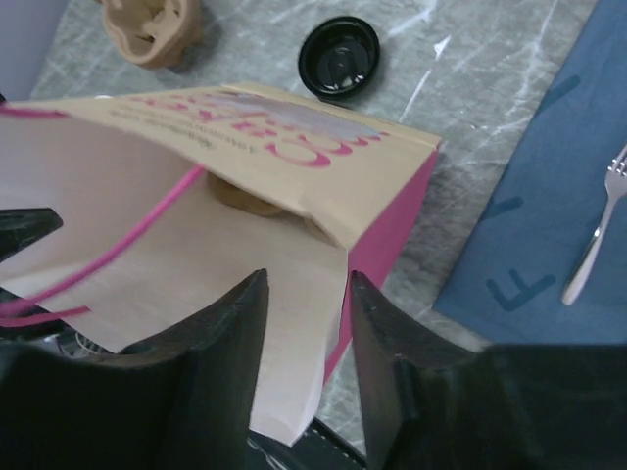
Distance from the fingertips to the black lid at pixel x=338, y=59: thirty-four centimetres.
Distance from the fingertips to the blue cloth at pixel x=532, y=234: thirty centimetres.
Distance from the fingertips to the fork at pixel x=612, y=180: thirty-four centimetres.
